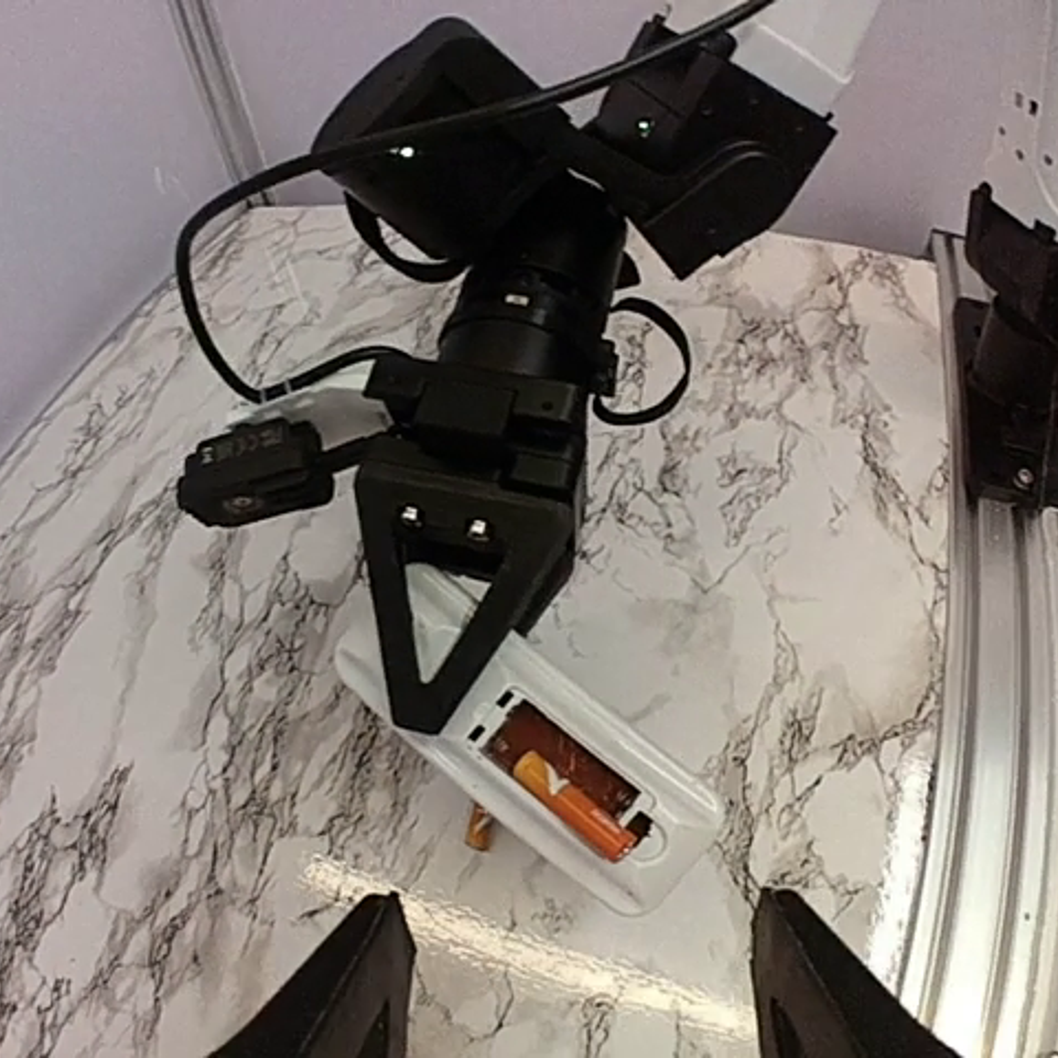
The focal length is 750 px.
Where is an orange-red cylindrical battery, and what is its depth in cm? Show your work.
Location: (536, 772)
Edge pixels: (518, 761), (626, 852)
Span in pixels = sqrt((626 - 518)^2 + (852 - 761)^2) = 141 px
Real span: about 4.2 cm
Distance = focal length * real span / span in pixels = 750 * 4.2 / 141 = 22.3 cm
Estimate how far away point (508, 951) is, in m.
0.27
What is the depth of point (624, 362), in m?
0.48
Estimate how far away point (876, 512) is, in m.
0.39
